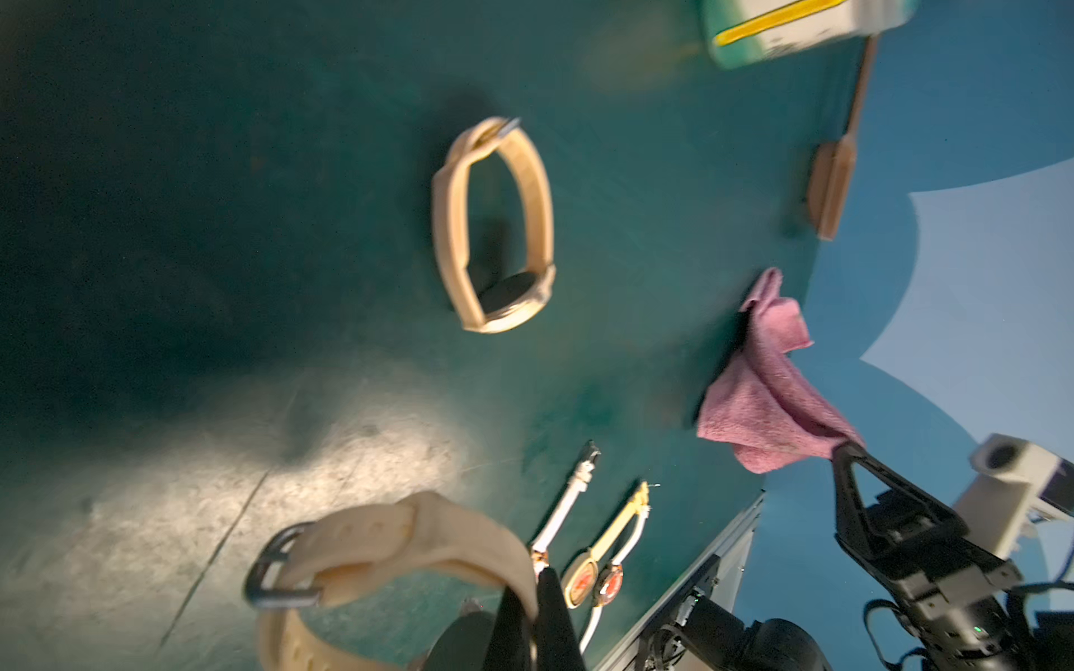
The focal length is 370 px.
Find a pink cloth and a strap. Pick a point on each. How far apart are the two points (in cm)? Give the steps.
Pink cloth: pixel (766, 413), depth ≈ 33.3 cm
Strap: pixel (498, 136), depth ≈ 12.9 cm
Gap in the image plane ≈ 24.9 cm
Depth gap = 33.3 − 12.9 = 20.4 cm
Total distance = √(gap in the image plane² + depth gap²) = √(24.9² + 20.4²) = 32.2 cm
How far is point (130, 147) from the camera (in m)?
0.087
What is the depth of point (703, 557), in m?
0.497
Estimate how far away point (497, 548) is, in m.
0.087
